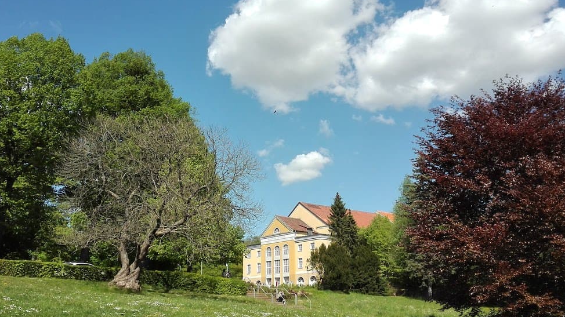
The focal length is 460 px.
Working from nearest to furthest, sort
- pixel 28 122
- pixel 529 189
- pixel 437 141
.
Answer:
pixel 529 189
pixel 437 141
pixel 28 122

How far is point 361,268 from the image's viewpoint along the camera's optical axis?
5227 cm

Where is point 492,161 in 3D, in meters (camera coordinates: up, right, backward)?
(-0.15, 9.41, -20.74)

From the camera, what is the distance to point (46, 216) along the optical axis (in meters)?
33.9

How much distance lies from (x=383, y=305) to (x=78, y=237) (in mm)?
22212

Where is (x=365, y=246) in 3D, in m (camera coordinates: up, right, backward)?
(-10.47, 9.80, -54.84)

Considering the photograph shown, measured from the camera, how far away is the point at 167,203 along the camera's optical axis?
77.1 ft

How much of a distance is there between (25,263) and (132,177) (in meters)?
8.82

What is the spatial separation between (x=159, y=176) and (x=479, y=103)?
17.4 m

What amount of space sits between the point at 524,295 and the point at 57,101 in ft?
99.1

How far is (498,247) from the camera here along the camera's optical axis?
18.6m

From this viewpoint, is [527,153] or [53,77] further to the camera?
[53,77]

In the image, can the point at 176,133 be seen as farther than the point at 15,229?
No

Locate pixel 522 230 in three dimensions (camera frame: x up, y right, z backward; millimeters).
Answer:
(-3003, 9933, -19239)

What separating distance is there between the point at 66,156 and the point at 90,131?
7.98 feet

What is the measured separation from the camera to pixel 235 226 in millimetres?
26394

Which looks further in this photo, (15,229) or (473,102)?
(15,229)

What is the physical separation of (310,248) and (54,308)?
208ft

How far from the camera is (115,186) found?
2777 cm

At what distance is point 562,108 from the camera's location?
2096 centimetres

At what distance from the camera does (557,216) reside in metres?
17.6

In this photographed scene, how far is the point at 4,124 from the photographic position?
30.0m

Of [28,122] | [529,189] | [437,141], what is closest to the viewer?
[529,189]
